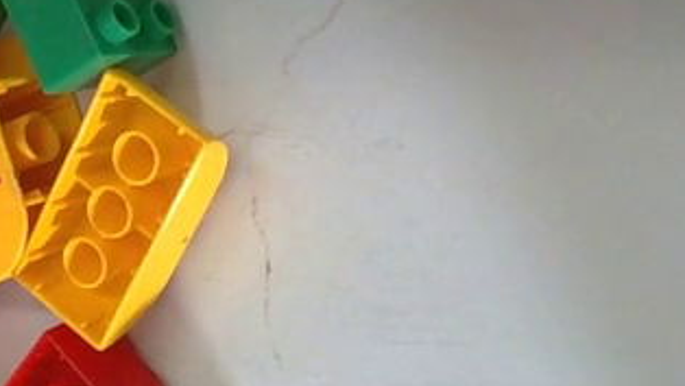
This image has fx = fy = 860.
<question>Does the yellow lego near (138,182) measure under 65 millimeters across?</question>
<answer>yes</answer>
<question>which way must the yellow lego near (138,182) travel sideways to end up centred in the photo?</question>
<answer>right</answer>
